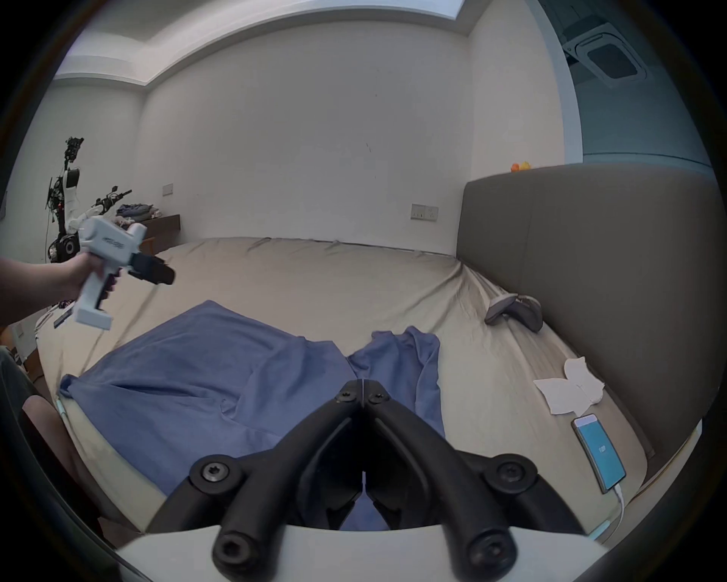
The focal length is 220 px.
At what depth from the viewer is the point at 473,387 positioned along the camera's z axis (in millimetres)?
308

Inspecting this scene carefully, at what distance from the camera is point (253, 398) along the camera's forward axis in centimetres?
26.2

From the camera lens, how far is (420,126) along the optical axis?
1076 mm

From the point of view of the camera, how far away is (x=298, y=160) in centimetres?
120.2

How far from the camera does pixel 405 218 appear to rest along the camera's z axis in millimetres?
1314

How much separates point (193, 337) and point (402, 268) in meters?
0.811

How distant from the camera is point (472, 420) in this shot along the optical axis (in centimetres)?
24.7

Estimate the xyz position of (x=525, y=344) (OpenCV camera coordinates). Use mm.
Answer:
(395, 129, 417)

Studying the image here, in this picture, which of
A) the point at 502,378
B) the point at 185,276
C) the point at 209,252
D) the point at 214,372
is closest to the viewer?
the point at 214,372

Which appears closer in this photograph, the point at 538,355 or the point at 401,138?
the point at 538,355

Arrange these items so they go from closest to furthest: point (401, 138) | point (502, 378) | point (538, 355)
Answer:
point (502, 378) < point (538, 355) < point (401, 138)

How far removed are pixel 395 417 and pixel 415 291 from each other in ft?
2.088

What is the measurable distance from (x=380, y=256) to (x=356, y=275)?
13.87 inches

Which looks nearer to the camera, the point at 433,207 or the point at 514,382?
the point at 514,382

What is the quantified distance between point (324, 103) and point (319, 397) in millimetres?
1592

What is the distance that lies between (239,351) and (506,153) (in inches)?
49.76

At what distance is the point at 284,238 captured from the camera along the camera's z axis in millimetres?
1406

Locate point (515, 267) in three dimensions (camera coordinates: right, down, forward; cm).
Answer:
(56.4, -8.8, 66.4)

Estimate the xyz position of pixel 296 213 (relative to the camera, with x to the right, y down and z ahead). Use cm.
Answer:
(-44.9, -52.3, 134.0)

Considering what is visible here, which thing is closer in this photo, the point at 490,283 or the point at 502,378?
the point at 502,378

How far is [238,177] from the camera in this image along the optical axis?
1243 mm

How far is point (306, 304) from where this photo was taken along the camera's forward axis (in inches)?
21.89

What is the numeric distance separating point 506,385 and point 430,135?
4.643 ft
